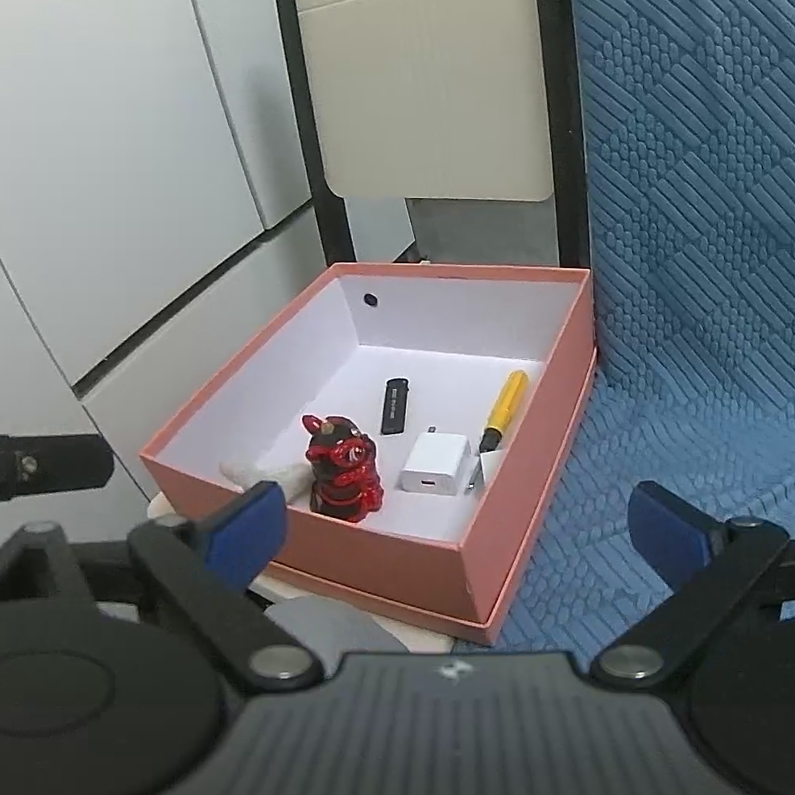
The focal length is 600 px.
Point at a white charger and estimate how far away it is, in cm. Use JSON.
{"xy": [441, 472], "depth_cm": 52.9}
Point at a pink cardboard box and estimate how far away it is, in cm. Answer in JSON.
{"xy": [437, 562], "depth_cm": 33.7}
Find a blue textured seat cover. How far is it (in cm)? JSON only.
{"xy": [772, 6], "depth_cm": 36.4}
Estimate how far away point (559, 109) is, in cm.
50.6
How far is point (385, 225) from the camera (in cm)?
103.5
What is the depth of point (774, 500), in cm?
46.5
